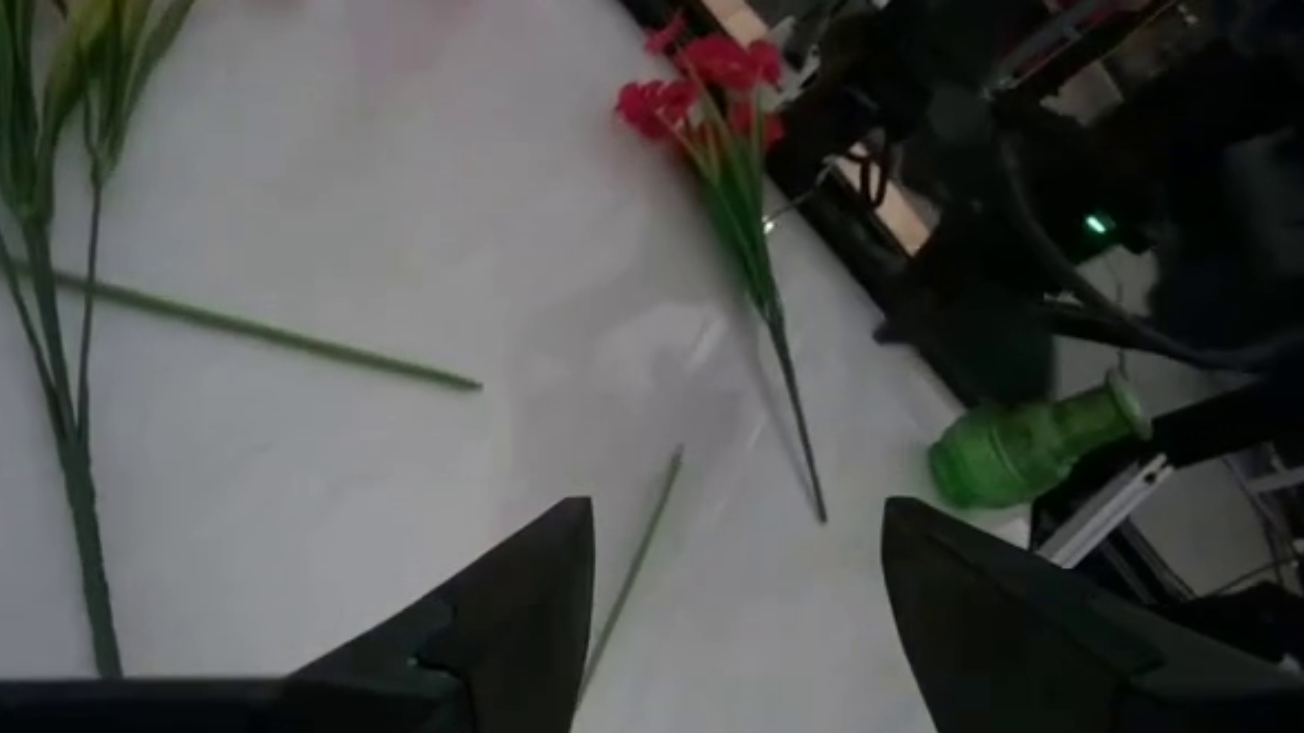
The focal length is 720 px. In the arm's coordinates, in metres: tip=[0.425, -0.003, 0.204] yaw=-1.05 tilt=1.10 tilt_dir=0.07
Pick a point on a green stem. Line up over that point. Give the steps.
Green stem: at (121, 296)
Going straight down, the gripper lands at: (320, 716)
Offset right in the image ≈ -0.101 m
Offset up in the image ≈ 0.123 m
Image right, in the arm's axes = (cos(yaw), sin(yaw)) = (cos(-1.05), sin(-1.05)) = (0.498, -0.867)
Image up, in the arm's axes = (-sin(yaw), cos(yaw)) = (0.867, 0.498)
Move = offset right · image right + offset up · image up = -0.101 · (0.498, -0.867) + 0.123 · (0.867, 0.498) = (0.056, 0.149) m
New position = tip + move = (0.425, -0.003) + (0.056, 0.149) = (0.481, 0.146) m
Length of the move = √(0.056² + 0.149²) = 0.159 m
Already lined up (within 0.02 m)? 0.159 ≥ 0.02, so no
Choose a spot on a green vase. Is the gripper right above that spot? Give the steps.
Green vase: at (1009, 452)
Going straight down, the gripper lands at: (320, 716)
Offset right in the image ≈ 0.377 m
Offset up in the image ≈ 0.201 m
Image right, in the arm's axes = (cos(yaw), sin(yaw)) = (cos(-1.05), sin(-1.05)) = (0.498, -0.867)
Image up, in the arm's axes = (-sin(yaw), cos(yaw)) = (0.867, 0.498)
Move = offset right · image right + offset up · image up = 0.377 · (0.498, -0.867) + 0.201 · (0.867, 0.498) = (0.362, -0.227) m
New position = tip + move = (0.425, -0.003) + (0.362, -0.227) = (0.787, -0.230) m
Length of the move = √(0.362² + (-0.227)²) = 0.427 m
Lined up (within 0.02 m)? 0.427 ≥ 0.02, so no
